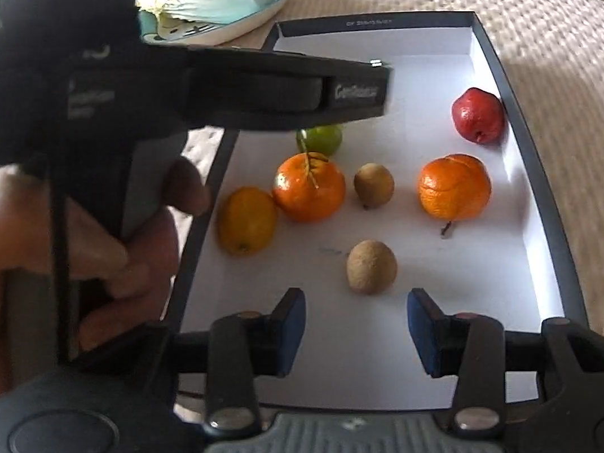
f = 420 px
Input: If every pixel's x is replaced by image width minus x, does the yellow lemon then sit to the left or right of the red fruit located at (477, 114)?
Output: Right
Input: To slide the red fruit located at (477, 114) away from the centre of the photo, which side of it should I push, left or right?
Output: Left
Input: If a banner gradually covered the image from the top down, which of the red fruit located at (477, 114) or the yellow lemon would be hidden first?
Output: The red fruit
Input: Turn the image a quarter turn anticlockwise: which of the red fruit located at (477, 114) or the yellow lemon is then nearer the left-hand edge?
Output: The red fruit
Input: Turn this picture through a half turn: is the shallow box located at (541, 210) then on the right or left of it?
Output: Left
